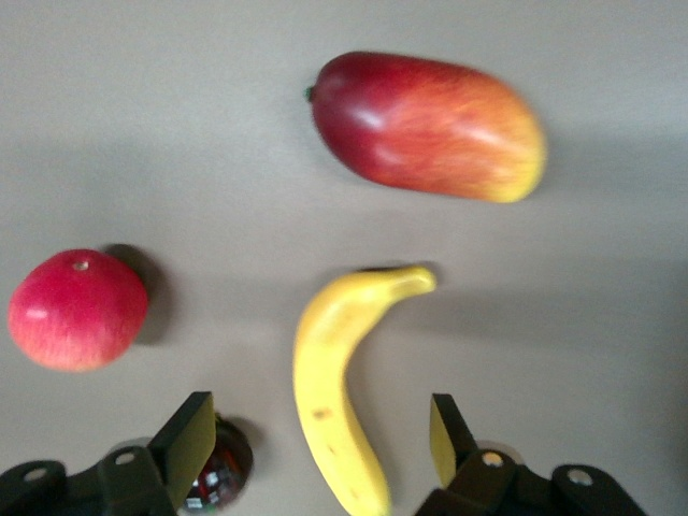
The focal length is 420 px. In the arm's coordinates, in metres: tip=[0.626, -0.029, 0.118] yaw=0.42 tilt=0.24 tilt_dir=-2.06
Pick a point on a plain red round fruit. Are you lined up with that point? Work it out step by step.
Plain red round fruit: at (75, 310)
Spot straight below the gripper: (358, 331)
Offset right in the image ≈ -0.166 m
Offset up in the image ≈ 0.017 m
Image right, in the arm's axes = (cos(yaw), sin(yaw)) = (cos(0.42), sin(0.42)) = (0.913, 0.408)
Image up, in the arm's axes = (-sin(yaw), cos(yaw)) = (-0.408, 0.913)
Move = offset right · image right + offset up · image up = -0.166 · (0.913, 0.408) + 0.017 · (-0.408, 0.913) = (-0.158, -0.052) m
Target = tip + move = (0.626, -0.029) + (-0.158, -0.052) = (0.468, -0.081) m
Length of the move = √((-0.158)² + (-0.052)²) = 0.166 m
Lined up (within 0.02 m)? 0.166 ≥ 0.02, so no
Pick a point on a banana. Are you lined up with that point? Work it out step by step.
Banana: at (333, 366)
Spot straight below the gripper: (358, 331)
Offset right in the image ≈ -0.016 m
Offset up in the image ≈ -0.023 m
Image right, in the arm's axes = (cos(yaw), sin(yaw)) = (cos(0.42), sin(0.42)) = (0.913, 0.408)
Image up, in the arm's axes = (-sin(yaw), cos(yaw)) = (-0.408, 0.913)
Move = offset right · image right + offset up · image up = -0.016 · (0.913, 0.408) + (-0.023) · (-0.408, 0.913) = (-0.005, -0.028) m
Target = tip + move = (0.626, -0.029) + (-0.005, -0.028) = (0.621, -0.057) m
Length of the move = √((-0.005)² + (-0.028)²) = 0.028 m
Lined up (within 0.02 m)? 0.028 ≥ 0.02, so no
